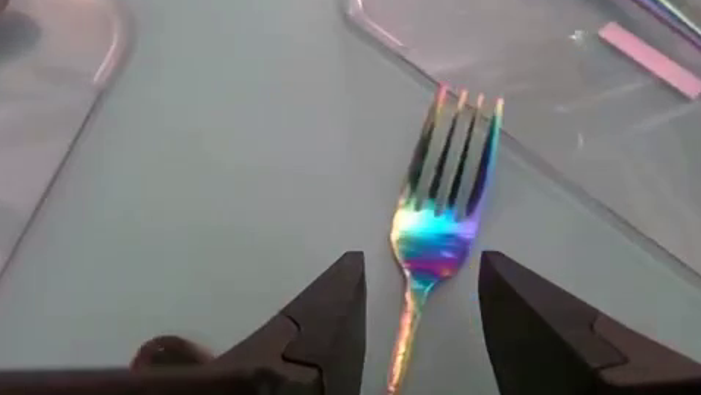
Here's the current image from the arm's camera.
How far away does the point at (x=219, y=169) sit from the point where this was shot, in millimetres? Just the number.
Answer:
148
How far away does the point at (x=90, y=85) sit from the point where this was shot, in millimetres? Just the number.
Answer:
163
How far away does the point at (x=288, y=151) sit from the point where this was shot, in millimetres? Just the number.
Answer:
150
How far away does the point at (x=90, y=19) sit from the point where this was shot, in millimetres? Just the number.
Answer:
175
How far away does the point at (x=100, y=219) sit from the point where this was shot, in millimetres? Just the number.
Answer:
142
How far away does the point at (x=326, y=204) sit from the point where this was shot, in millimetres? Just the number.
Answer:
142
